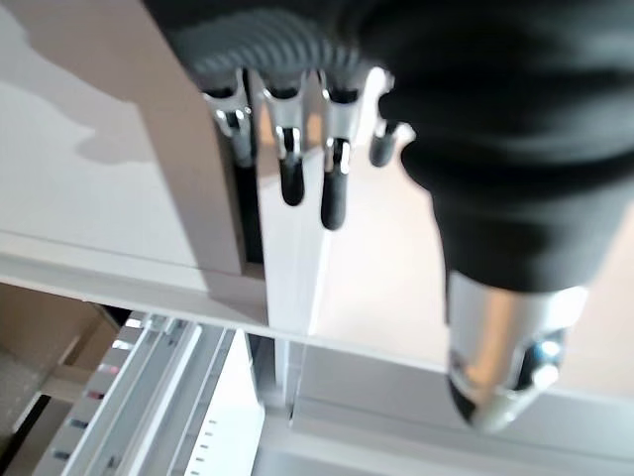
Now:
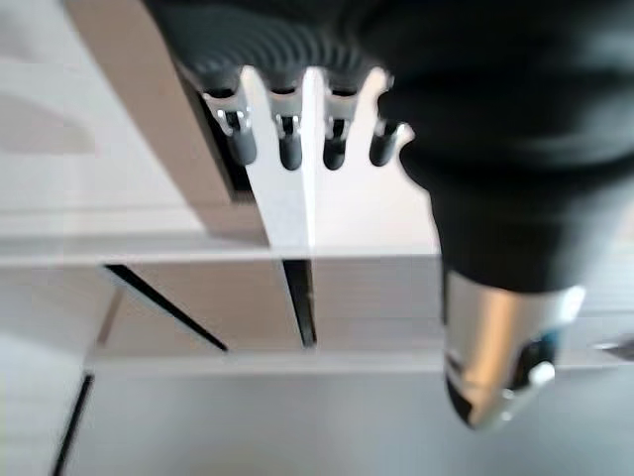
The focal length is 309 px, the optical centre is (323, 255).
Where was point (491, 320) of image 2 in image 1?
on the gripper
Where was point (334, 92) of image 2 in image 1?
moved
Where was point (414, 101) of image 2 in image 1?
on the gripper
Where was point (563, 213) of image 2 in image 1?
on the gripper
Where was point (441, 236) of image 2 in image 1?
on the gripper
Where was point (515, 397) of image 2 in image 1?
on the gripper
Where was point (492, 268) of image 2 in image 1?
on the gripper
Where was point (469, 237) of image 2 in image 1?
on the gripper
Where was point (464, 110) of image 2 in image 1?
on the gripper
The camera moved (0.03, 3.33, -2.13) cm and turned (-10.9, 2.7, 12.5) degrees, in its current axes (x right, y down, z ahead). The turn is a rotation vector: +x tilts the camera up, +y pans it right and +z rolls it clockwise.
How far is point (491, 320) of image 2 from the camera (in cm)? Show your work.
Same point in image 1: it moves with the camera, so can't triangulate
Depth by eye ≈ 7.3 cm
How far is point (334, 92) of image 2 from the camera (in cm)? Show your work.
Same point in image 1: it moved, so can't triangulate
Depth by eye ≈ 12.9 cm
